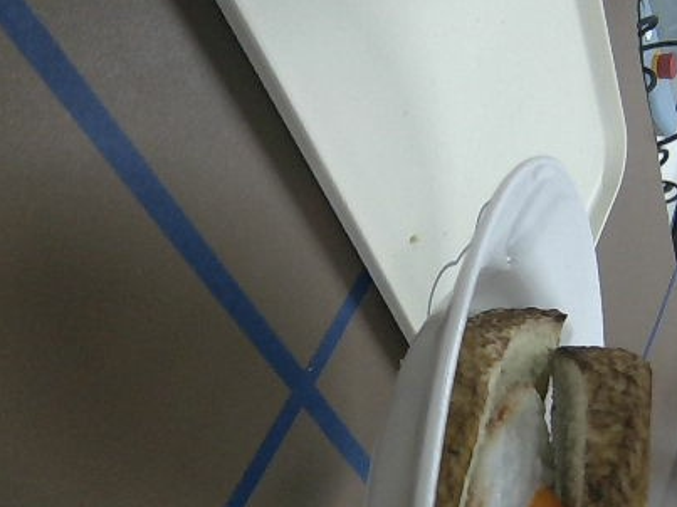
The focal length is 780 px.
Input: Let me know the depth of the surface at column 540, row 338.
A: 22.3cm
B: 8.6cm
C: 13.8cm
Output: A
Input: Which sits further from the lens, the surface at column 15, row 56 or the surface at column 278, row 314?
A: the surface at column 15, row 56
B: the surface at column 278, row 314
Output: B
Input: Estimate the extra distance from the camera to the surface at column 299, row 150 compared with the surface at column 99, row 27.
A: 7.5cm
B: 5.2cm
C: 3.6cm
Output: A
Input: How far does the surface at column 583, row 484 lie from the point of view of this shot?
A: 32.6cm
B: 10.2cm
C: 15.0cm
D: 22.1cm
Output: D
